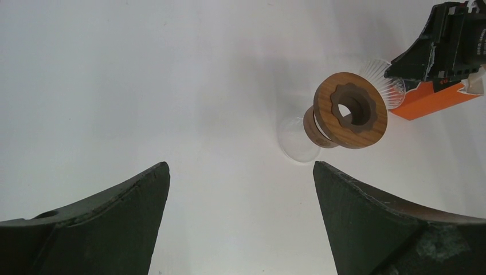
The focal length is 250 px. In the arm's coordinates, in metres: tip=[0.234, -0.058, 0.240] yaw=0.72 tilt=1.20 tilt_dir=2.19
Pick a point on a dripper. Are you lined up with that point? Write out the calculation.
Dripper: pixel (351, 110)
Going straight down, the gripper lands at: (204, 196)
Offset right in the image: about 0.174 m
Offset up in the image: about 0.103 m
Image right, in the arm's axes = (cos(yaw), sin(yaw)) = (cos(0.72), sin(0.72)) = (0.752, 0.659)
Image up, in the arm's axes = (-sin(yaw), cos(yaw)) = (-0.659, 0.752)
Move = offset right * image right + offset up * image up = 0.174 * (0.752, 0.659) + 0.103 * (-0.659, 0.752) = (0.063, 0.192) m
Goal = tip + move = (0.234, -0.058) + (0.063, 0.192) = (0.297, 0.134) m
Distance to move = sqrt(0.063^2 + 0.192^2) = 0.202 m
Lined up (within 0.02 m)? 0.202 >= 0.02, so no
